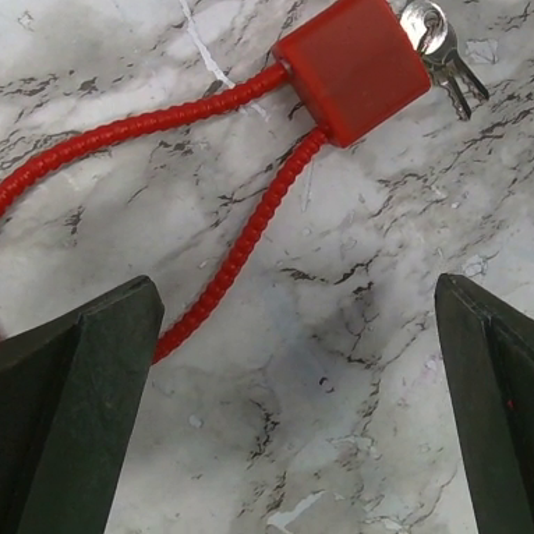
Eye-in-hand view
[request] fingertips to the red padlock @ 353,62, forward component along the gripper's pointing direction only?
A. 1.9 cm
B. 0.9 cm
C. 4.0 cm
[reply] C
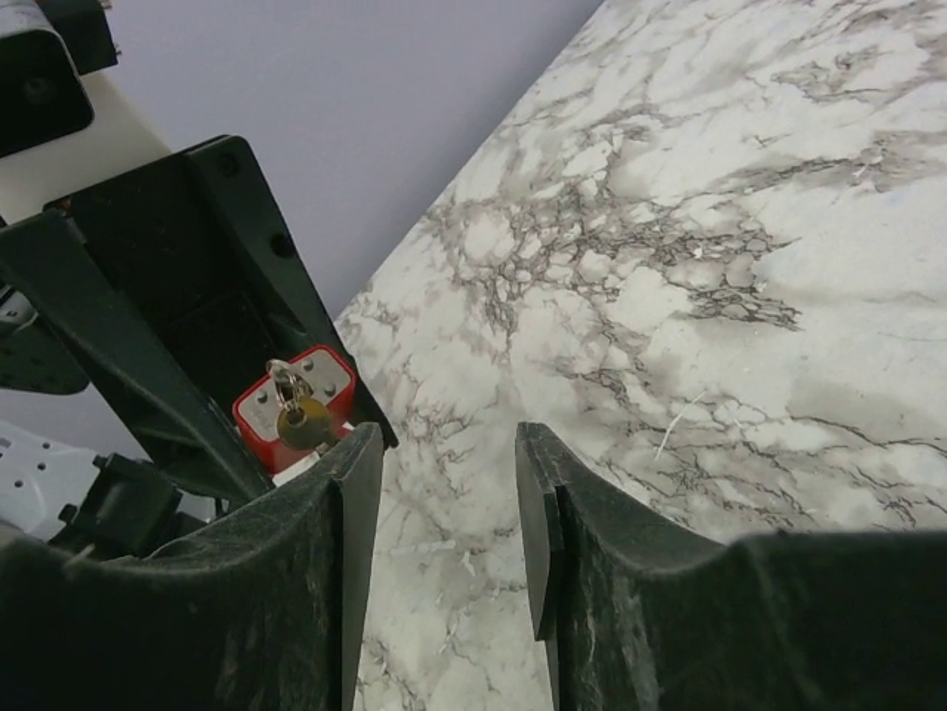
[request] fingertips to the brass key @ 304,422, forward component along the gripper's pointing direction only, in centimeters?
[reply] 0.6 cm
